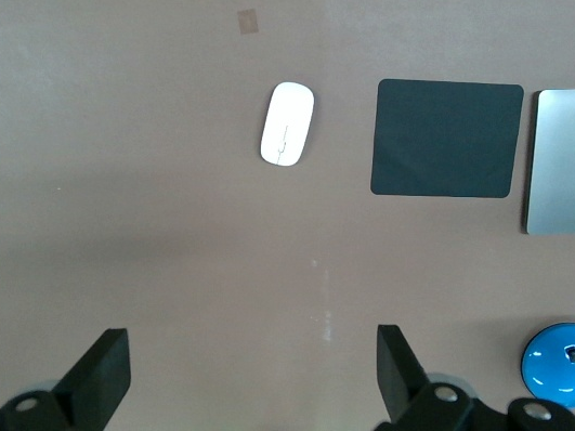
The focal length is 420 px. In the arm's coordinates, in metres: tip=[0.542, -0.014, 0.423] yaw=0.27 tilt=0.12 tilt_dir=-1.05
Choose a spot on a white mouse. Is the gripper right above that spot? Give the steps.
White mouse: pixel (291, 105)
Spot straight below the gripper: (264, 158)
Gap right in the image ≈ 0.039 m
Gap up in the image ≈ 0.071 m
Image right, in the arm's axes = (cos(yaw), sin(yaw)) = (cos(0.27), sin(0.27)) = (0.964, 0.267)
Image up, in the arm's axes = (-sin(yaw), cos(yaw)) = (-0.267, 0.964)
Move = gap right · image right + gap up · image up = 0.039 · (0.964, 0.267) + 0.071 · (-0.267, 0.964) = (0.019, 0.079) m
Target = tip + move = (0.542, -0.014) + (0.019, 0.079) = (0.561, 0.065) m
Length of the move = √(0.019² + 0.079²) = 0.081 m
Lined up (within 0.02 m)? 0.081 ≥ 0.02, so no
